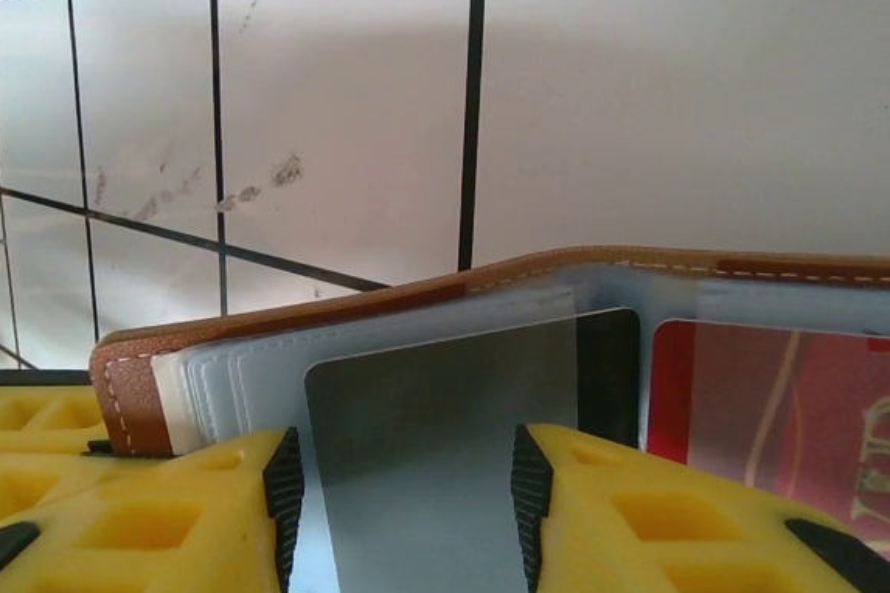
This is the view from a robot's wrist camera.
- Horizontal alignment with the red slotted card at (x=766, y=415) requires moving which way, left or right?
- Right
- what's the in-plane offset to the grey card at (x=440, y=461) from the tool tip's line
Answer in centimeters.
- Right: 0.6 centimeters, down: 0.5 centimeters
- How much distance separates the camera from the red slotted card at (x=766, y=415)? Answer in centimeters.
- ~10.3 centimeters
